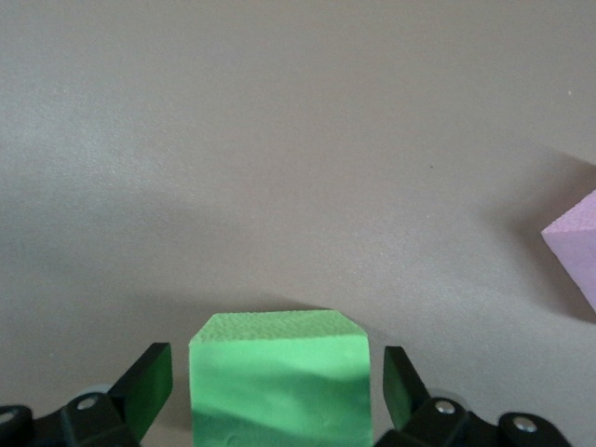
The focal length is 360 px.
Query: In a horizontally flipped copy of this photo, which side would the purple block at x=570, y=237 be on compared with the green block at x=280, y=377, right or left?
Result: left
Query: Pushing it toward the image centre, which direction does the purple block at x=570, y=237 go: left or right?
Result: left
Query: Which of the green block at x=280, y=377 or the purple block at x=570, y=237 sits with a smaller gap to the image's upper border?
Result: the purple block
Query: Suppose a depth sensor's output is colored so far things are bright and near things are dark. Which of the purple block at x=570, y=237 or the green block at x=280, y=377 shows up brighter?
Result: the purple block
